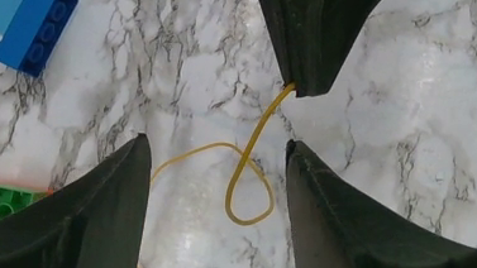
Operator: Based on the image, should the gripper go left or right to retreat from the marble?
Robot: Left
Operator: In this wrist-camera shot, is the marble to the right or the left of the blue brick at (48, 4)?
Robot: Right
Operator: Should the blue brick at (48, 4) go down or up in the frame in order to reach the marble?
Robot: Down
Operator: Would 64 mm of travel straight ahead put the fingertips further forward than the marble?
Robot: Nope
